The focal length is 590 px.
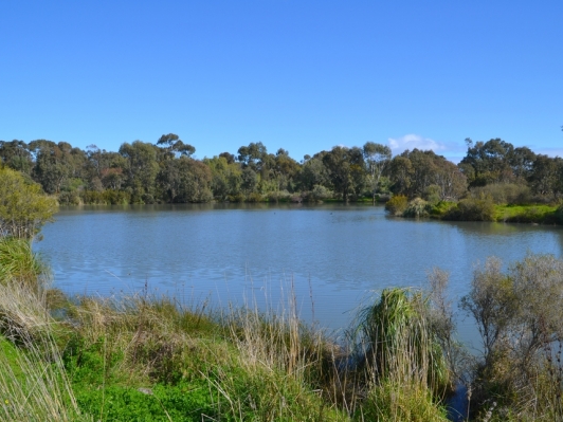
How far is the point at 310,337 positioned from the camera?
800cm

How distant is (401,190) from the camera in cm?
6992

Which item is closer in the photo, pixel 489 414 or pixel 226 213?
pixel 489 414

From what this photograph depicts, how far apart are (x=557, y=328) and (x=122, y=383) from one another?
15.8 ft

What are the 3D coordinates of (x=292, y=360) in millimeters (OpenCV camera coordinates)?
(112, 1507, 5960)

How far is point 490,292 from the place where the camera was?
7100mm

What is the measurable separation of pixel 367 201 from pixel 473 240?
50318 mm

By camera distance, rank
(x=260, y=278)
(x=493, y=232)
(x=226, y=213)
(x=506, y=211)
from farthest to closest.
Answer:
1. (x=226, y=213)
2. (x=506, y=211)
3. (x=493, y=232)
4. (x=260, y=278)

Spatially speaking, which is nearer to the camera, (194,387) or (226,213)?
(194,387)

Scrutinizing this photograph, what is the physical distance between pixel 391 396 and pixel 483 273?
280cm

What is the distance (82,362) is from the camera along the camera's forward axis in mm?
6672

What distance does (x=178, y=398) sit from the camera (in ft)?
18.0

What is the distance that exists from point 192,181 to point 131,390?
7389 centimetres

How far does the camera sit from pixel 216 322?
30.2ft

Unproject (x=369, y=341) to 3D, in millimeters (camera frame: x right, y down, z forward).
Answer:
(1122, 1653, 7490)

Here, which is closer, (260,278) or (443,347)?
(443,347)

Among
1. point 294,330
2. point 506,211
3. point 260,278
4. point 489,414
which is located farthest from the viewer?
point 506,211

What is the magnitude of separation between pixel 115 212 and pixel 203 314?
162 feet

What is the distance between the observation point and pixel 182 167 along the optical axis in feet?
261

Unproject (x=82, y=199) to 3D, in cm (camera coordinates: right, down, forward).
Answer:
(-2505, -146, 7426)

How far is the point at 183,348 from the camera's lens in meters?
6.83

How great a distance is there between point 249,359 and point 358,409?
124 centimetres

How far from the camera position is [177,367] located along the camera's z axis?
6.64 meters
